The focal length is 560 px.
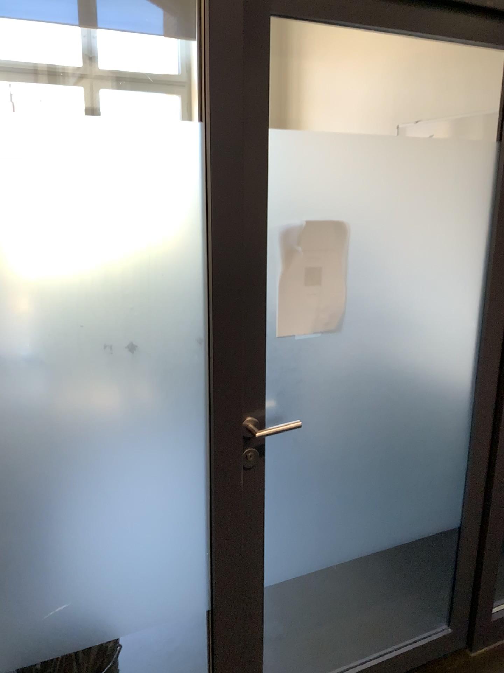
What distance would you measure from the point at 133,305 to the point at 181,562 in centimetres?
69

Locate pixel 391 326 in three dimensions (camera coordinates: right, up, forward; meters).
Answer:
(0.40, 0.01, 1.60)

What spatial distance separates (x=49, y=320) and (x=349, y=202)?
2.58 ft

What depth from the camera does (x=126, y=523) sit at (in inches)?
53.3

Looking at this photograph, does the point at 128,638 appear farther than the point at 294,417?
Yes

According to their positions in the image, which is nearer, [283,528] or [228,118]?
[228,118]

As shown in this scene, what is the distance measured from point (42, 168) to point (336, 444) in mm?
1039

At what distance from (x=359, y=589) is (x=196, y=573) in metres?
1.11

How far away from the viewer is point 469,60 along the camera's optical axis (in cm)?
318

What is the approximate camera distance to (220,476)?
1.42m

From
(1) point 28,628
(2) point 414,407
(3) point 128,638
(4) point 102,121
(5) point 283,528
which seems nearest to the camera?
(4) point 102,121

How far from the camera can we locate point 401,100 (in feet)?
12.3

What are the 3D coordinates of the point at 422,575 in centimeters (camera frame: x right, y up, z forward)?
(74, -106, 242)

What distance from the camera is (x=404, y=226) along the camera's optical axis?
154 cm

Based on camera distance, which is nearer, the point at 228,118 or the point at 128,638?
the point at 228,118

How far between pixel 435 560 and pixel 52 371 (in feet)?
6.81

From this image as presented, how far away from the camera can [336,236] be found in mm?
1447

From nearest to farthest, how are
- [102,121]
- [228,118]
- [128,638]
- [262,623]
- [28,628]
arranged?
[102,121] < [228,118] < [28,628] < [128,638] < [262,623]

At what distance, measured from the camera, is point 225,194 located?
1.26 m

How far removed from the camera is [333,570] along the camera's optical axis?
7.91ft

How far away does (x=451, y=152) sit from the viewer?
1.54 meters

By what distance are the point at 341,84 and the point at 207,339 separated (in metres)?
3.73

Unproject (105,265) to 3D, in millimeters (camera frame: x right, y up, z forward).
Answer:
(-313, 136, 1208)
